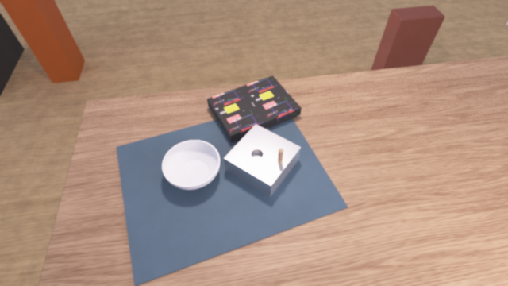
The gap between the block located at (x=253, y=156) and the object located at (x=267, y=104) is 0.2 in.
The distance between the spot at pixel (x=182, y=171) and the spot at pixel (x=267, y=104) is 7.4 in.
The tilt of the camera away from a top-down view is 39 degrees.
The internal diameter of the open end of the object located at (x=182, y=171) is 3.2 in.
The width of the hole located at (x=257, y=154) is 0.8 in.
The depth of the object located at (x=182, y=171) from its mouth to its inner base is 1.0 in.
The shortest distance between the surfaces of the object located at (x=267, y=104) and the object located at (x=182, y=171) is 1.5 in.
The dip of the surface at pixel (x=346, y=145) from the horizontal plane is 0 degrees.
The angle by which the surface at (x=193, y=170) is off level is 0 degrees.
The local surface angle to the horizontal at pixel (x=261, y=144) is 0 degrees.
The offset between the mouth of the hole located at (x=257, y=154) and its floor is 0.4 in.
